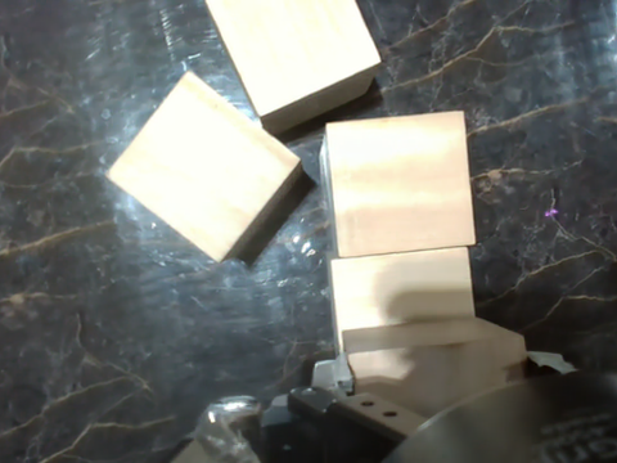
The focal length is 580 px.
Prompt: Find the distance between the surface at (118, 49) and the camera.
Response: 30.6 centimetres

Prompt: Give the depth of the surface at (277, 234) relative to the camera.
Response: 30.8 centimetres

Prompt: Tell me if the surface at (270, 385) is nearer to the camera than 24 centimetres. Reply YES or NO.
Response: NO

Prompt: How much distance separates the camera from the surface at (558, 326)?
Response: 30.7 centimetres

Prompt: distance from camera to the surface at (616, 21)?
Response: 30.6 centimetres

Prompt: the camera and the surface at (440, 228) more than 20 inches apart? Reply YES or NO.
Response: NO

